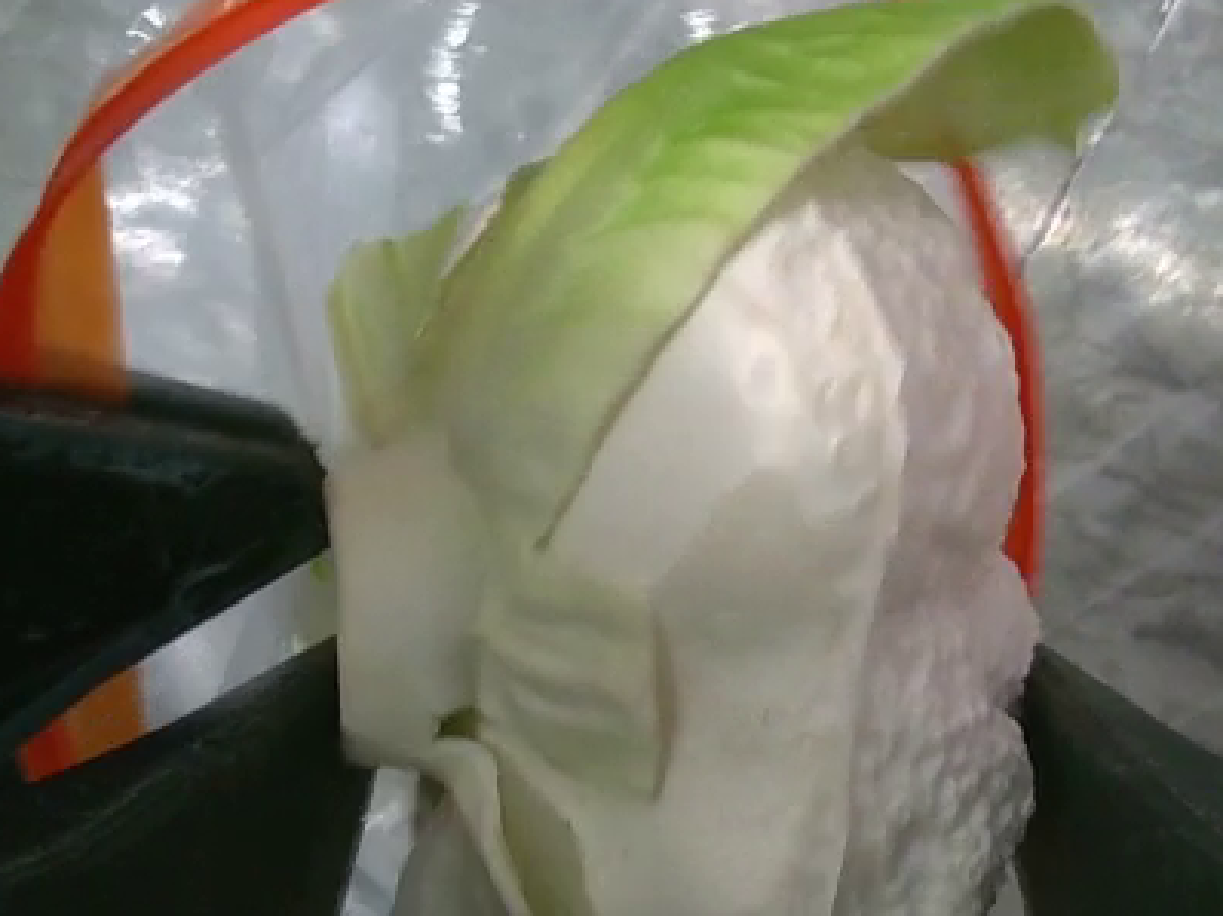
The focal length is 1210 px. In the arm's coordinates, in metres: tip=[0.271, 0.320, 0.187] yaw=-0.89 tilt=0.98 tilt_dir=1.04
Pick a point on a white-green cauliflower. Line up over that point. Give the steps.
White-green cauliflower: pixel (734, 678)
Spot straight below the gripper: (682, 666)
Error right in the image ~ 0.027 m
Error up in the image ~ 0.004 m
Image right, in the arm's axes = (cos(yaw), sin(yaw)) = (cos(-0.89), sin(-0.89)) = (0.629, -0.777)
Image up, in the arm's axes = (-sin(yaw), cos(yaw)) = (0.777, 0.629)
Move = error right * image right + error up * image up = 0.027 * (0.629, -0.777) + 0.004 * (0.777, 0.629) = (0.020, -0.018) m
Target = tip + move = (0.271, 0.320) + (0.020, -0.018) = (0.291, 0.302) m
Length of the move = sqrt(0.020**2 + (-0.018)**2) = 0.027 m
Lined up to begin with (within 0.02 m)? 0.027 >= 0.02, so no
